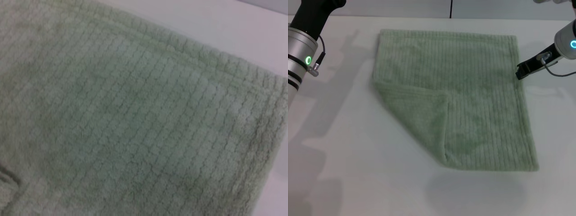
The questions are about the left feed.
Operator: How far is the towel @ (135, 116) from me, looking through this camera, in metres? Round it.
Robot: About 0.21m.
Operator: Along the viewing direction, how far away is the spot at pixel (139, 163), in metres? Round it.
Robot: About 0.20m from the camera.
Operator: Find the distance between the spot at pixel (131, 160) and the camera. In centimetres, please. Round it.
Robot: I'd estimate 20cm.
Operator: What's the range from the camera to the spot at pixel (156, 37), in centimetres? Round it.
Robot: Somewhere near 24cm.
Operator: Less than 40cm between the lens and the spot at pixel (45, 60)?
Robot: yes
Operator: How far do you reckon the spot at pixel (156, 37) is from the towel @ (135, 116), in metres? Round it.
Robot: That's roughly 0.08m.
